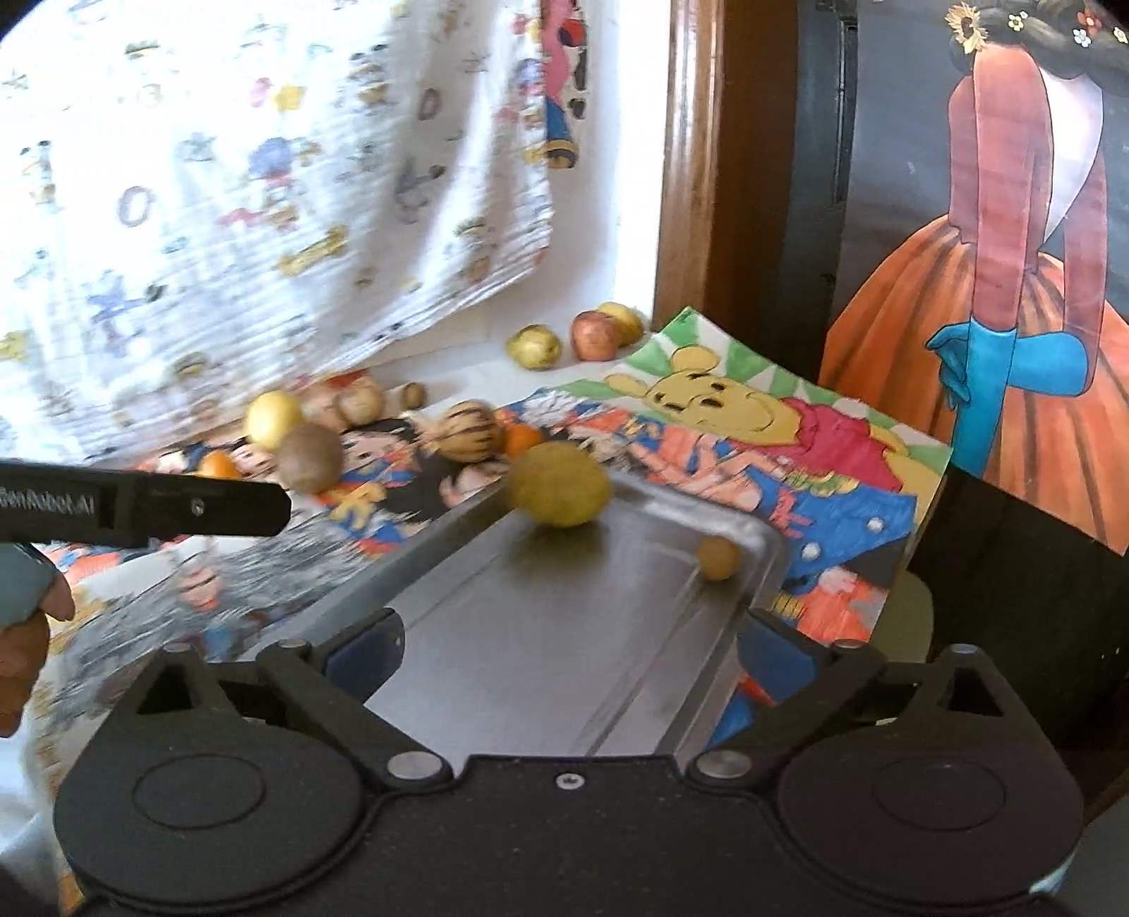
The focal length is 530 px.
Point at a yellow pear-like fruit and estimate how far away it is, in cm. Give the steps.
Pixel: (535, 346)
Endpoints: (518, 331), (553, 367)
Span in pixels = sqrt((553 - 518)^2 + (367 - 331)^2) = 50 px
Real span ≈ 5.6 cm
Depth = focal length * real span / span in pixels = 530 * 5.6 / 50 = 59.4 cm
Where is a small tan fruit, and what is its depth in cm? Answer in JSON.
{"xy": [718, 558], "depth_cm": 29.0}
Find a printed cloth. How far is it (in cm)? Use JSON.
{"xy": [283, 177], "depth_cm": 32.5}
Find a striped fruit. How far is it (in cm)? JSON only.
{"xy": [468, 431], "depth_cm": 38.0}
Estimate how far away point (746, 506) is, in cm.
34.9
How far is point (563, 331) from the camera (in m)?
0.660
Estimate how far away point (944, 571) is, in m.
0.682
